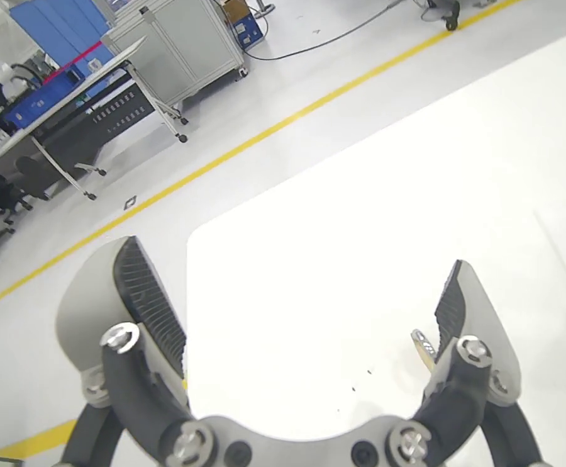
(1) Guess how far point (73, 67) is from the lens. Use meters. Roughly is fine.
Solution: 2.6 m
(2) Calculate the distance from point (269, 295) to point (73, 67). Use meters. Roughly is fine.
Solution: 3.2 m
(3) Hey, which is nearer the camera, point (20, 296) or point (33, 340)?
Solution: Point (33, 340)
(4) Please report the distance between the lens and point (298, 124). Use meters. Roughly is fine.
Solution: 2.0 m
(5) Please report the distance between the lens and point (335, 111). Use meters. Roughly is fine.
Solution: 1.9 m
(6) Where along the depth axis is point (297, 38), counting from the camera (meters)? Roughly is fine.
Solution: 3.0 m
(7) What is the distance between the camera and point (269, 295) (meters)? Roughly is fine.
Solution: 0.4 m
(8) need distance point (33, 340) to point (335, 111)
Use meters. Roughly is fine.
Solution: 2.5 m
